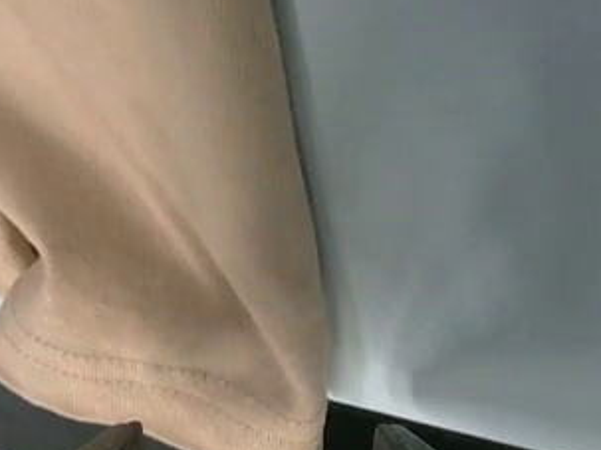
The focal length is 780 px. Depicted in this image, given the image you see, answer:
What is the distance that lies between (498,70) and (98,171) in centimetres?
10.1

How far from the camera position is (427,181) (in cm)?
12.6

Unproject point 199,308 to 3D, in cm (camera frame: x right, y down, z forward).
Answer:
(-2.4, 2.0, 18.0)

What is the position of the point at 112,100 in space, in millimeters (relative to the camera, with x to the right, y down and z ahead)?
(-36, -23, 147)

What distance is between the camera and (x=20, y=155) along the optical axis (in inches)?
7.22

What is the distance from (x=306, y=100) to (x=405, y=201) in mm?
24

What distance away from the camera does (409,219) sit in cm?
13.4

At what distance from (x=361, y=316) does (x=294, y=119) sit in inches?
1.86

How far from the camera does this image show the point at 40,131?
179mm

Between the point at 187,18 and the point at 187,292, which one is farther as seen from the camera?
the point at 187,292

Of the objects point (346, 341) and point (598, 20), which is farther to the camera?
point (346, 341)

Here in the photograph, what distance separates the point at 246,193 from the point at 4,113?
7.5 cm

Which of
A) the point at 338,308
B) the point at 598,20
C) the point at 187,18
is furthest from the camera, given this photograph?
the point at 338,308

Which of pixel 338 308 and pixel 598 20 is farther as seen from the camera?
pixel 338 308

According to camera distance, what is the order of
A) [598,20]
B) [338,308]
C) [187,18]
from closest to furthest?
[598,20] < [187,18] < [338,308]

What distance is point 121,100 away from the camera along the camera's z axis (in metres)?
0.144

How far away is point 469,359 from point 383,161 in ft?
0.154

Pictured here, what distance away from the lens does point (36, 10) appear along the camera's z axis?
146 mm

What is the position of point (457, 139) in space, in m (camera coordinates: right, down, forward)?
(0.024, -0.012, 0.117)

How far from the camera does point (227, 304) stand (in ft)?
0.572

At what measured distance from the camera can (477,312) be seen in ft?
0.458

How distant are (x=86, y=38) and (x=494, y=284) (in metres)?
0.085

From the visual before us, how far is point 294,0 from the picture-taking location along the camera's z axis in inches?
4.66
